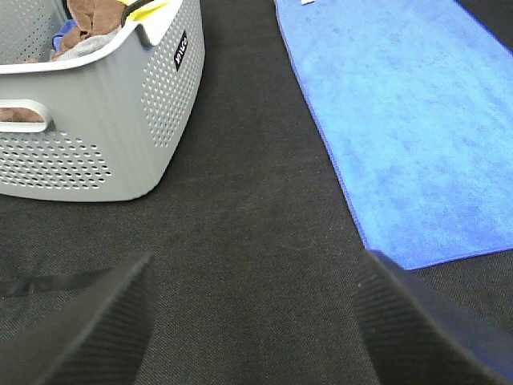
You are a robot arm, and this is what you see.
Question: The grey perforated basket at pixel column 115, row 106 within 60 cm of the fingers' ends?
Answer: yes

